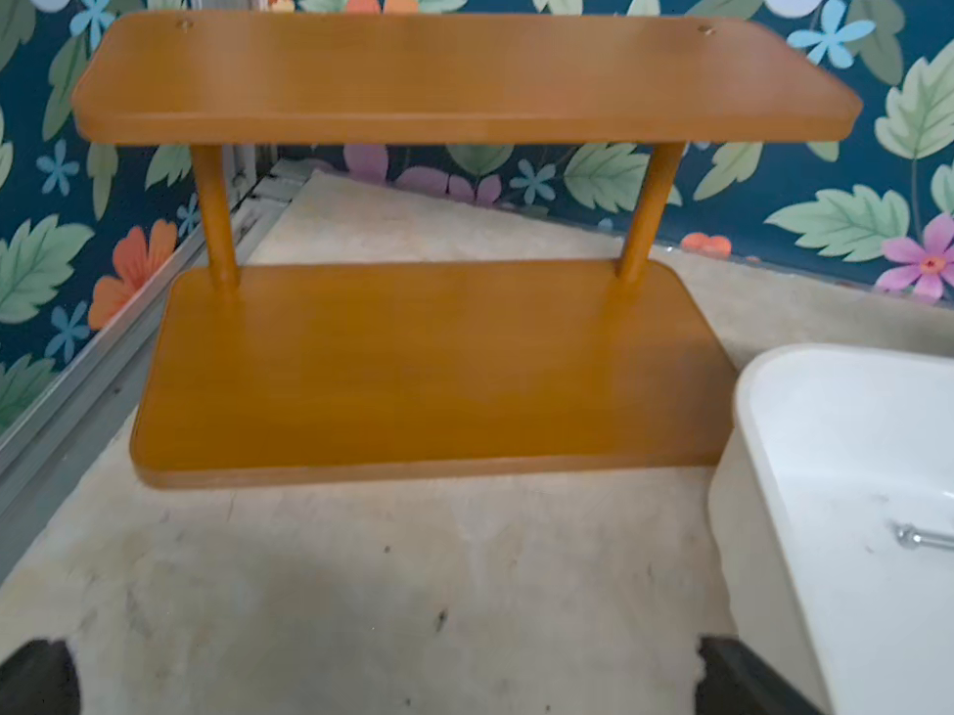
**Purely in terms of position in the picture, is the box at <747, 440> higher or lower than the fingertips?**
Higher.

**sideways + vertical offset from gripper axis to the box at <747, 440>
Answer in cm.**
Right: 12.5 centimeters, down: 6.1 centimeters.

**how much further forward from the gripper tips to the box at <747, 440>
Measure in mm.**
125 millimeters.

